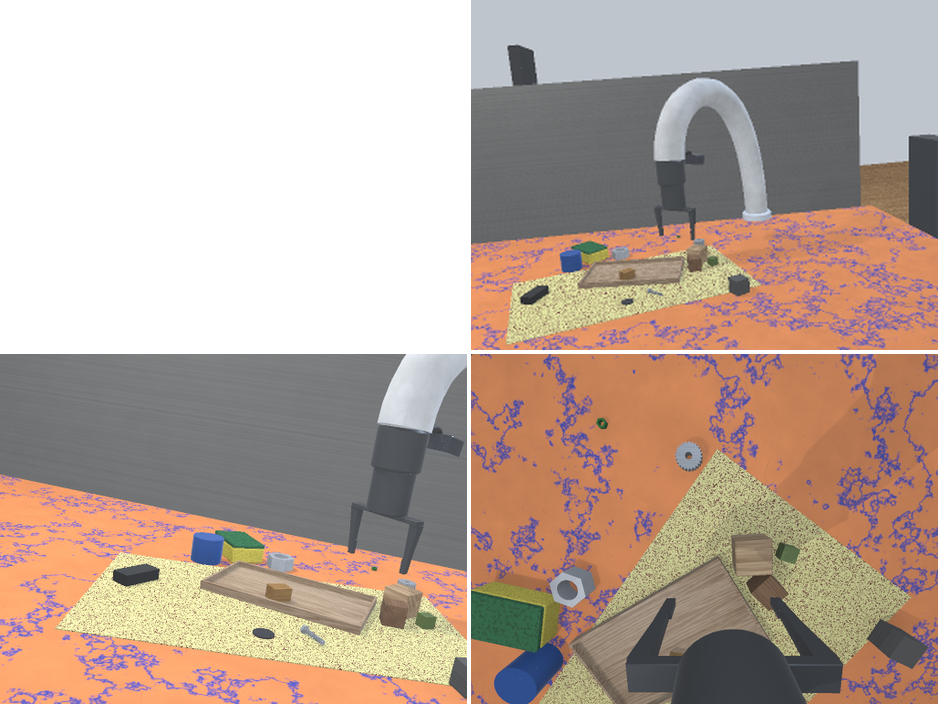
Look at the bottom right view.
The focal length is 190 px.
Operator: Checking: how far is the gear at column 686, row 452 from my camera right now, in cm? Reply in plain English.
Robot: Looking through the camera, the gear at column 686, row 452 is about 20.2cm away.
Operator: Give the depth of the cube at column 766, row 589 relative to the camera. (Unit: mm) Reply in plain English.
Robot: The cube at column 766, row 589 is at a depth of 205mm.
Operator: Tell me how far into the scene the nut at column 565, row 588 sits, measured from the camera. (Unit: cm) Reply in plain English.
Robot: The camera is separated from the nut at column 565, row 588 by 23.5cm.
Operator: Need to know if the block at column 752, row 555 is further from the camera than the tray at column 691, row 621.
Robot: Nope.
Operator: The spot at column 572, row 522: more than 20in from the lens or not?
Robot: Nope.
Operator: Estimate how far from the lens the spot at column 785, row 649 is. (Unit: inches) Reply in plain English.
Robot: In camera coordinates, the spot at column 785, row 649 has a depth of 9.7in.
